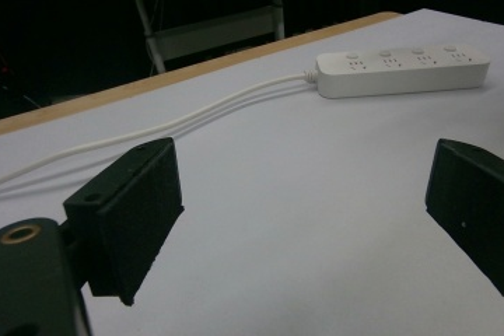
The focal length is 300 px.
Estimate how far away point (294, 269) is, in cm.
19.6
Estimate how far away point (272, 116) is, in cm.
34.6
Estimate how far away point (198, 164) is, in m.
0.286
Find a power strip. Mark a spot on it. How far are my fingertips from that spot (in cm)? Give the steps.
Where the fingertips would meet: at (310, 185), depth ≈ 11.2 cm
Power strip: at (434, 67), depth ≈ 34.8 cm
Ahead = object depth - fingertip depth = 34.8 - 11.2 = 23.6 cm
Right of the fingertips ≈ 16.7 cm
Down from the fingertips ≈ -12.2 cm
Distance = √(ahead² + right² + down²) = √(23.6² + 16.7² + (-12.2)²) = 31.4 cm
